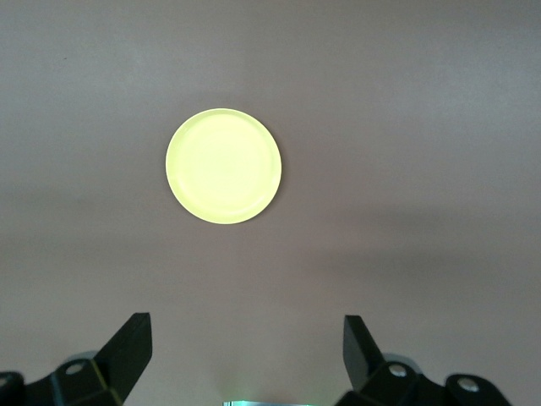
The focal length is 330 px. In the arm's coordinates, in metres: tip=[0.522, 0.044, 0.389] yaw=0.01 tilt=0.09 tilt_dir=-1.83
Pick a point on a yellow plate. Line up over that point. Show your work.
Yellow plate: pixel (222, 158)
Spot straight below the gripper: (269, 194)
Error right in the image ≈ -0.075 m
Error up in the image ≈ 0.058 m
Image right, in the arm's axes = (cos(yaw), sin(yaw)) = (cos(0.01), sin(0.01)) = (1.000, 0.010)
Image up, in the arm's axes = (-sin(yaw), cos(yaw)) = (-0.010, 1.000)
Move = error right * image right + error up * image up = -0.075 * (1.000, 0.010) + 0.058 * (-0.010, 1.000) = (-0.076, 0.057) m
New position = tip + move = (0.522, 0.044) + (-0.076, 0.057) = (0.446, 0.101) m
Length of the move = sqrt((-0.076)^2 + 0.057^2) = 0.095 m
Lined up before the move (within 0.02 m)? 0.095 >= 0.02, so no
